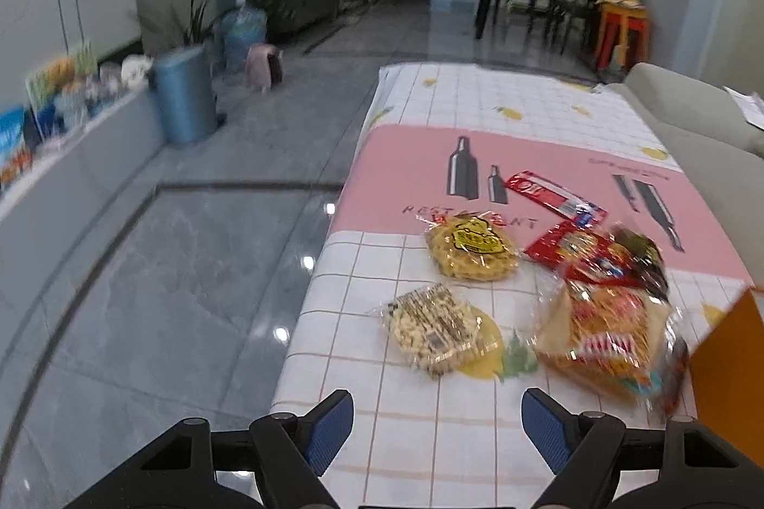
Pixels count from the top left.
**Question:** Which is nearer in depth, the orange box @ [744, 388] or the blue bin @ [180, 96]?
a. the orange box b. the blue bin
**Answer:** a

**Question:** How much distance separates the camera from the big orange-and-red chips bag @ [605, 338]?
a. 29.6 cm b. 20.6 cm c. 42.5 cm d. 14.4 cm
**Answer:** a

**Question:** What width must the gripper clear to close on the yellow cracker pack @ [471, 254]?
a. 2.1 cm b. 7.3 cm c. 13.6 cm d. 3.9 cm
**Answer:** b

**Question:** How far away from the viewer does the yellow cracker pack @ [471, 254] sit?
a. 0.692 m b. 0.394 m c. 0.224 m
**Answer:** b

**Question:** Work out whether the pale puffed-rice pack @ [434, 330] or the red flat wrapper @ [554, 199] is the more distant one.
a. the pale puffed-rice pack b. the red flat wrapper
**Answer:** b

